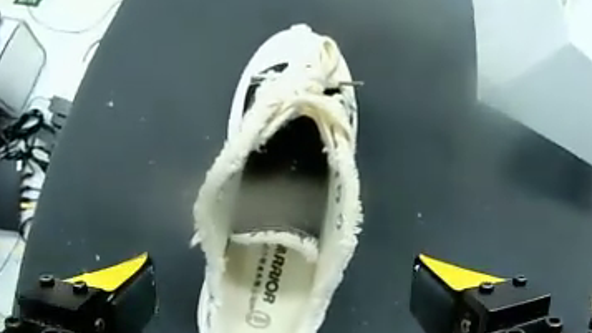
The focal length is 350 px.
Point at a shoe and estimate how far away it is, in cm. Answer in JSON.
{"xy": [269, 265], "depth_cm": 23.6}
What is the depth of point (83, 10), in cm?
104.7
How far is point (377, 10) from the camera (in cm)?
35.3
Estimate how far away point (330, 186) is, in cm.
21.6
